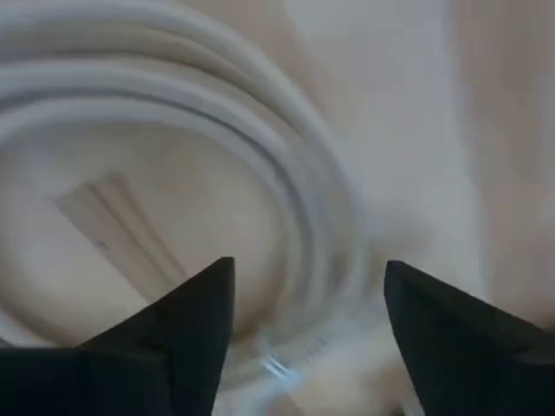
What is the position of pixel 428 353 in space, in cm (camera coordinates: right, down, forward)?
(3.3, 3.1, 8.0)

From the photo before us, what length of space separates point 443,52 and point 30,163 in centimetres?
12.2

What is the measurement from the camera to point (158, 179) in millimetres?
113

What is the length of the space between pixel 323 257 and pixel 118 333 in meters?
0.09

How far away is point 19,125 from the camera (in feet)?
0.30

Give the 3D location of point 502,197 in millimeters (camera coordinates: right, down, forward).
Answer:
(88, -4, 146)

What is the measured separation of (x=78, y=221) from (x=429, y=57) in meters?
0.12

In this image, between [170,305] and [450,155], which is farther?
[450,155]

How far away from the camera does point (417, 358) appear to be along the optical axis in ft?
0.28

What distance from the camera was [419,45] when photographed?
110 millimetres

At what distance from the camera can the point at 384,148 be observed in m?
0.12

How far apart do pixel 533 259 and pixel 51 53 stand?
0.20 meters

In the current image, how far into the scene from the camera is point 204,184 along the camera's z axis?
11.7 cm

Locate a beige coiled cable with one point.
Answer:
[113,150]

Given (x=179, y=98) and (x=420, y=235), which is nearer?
(x=179, y=98)

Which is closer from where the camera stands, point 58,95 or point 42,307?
point 58,95

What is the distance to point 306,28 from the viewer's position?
101 millimetres

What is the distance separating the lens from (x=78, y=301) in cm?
13.0
